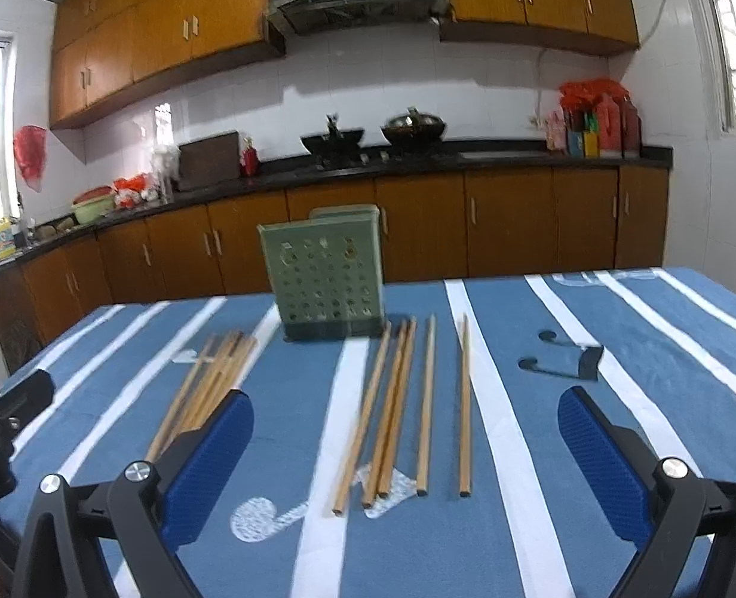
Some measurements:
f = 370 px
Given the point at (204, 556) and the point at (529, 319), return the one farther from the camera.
point at (529, 319)
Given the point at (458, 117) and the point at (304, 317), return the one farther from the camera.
point at (458, 117)
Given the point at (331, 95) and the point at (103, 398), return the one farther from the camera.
point at (331, 95)
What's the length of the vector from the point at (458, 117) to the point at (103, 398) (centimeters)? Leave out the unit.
205.7
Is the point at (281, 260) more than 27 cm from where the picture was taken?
yes
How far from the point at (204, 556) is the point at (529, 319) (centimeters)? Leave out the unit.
42.5
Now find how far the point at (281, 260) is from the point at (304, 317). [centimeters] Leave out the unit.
7.5
